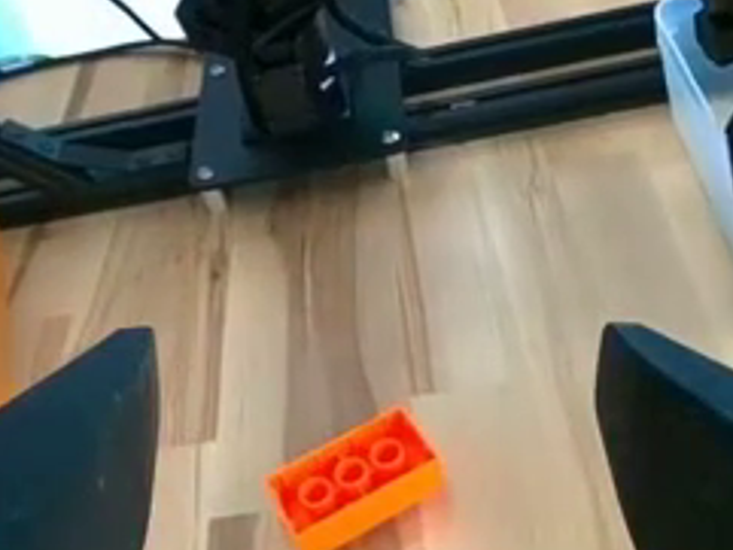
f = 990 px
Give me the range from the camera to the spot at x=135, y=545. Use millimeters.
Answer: approx. 96 mm
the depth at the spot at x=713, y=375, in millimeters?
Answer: approx. 94 mm
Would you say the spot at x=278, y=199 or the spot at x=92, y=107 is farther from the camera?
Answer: the spot at x=92, y=107
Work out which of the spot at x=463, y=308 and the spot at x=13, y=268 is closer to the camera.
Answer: the spot at x=463, y=308
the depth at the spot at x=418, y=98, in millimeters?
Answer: approx. 589 mm
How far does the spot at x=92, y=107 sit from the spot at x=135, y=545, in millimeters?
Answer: approx. 615 mm
